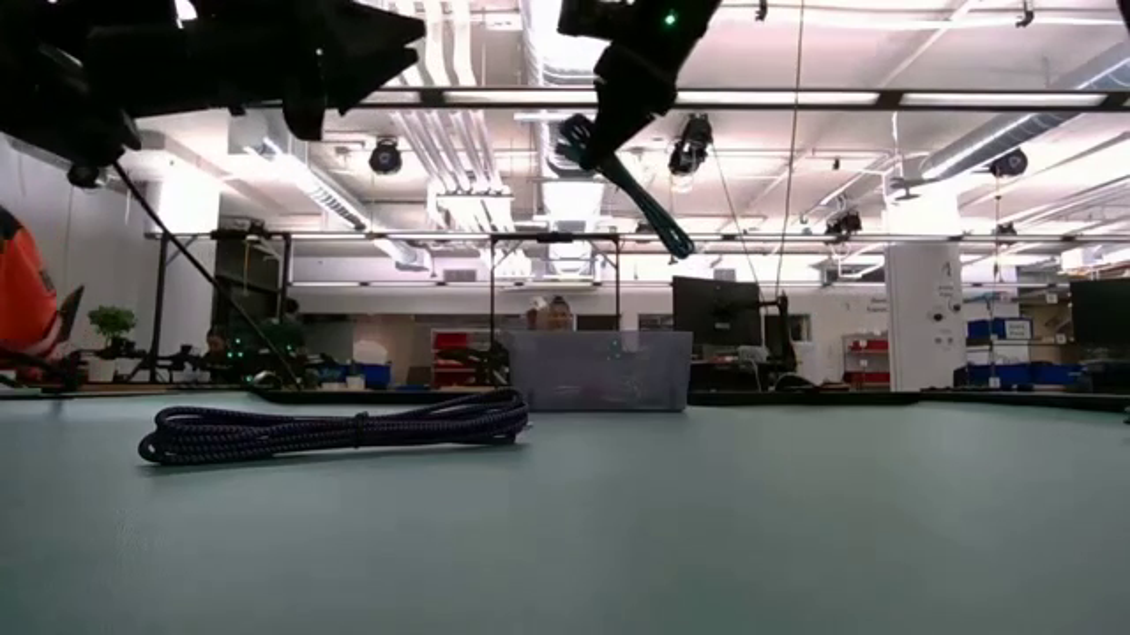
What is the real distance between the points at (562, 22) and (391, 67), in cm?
14.2
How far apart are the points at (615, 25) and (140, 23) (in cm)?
32.3
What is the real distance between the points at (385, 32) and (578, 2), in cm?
15.1
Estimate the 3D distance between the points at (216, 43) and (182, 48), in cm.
2.0
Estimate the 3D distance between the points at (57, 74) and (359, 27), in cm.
18.4
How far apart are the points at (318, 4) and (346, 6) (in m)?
0.068
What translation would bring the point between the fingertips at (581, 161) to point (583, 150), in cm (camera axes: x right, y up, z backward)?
0.1, 0.6, 1.2
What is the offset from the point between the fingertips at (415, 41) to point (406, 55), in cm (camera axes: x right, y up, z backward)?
-1.1, -0.4, -1.5
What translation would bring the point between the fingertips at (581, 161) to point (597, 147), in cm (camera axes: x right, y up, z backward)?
1.3, 0.8, 1.7
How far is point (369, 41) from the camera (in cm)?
40.2
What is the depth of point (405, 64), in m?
0.465
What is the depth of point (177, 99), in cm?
37.7
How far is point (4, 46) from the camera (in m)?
0.343
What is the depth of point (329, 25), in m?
0.341
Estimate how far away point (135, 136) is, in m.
0.375
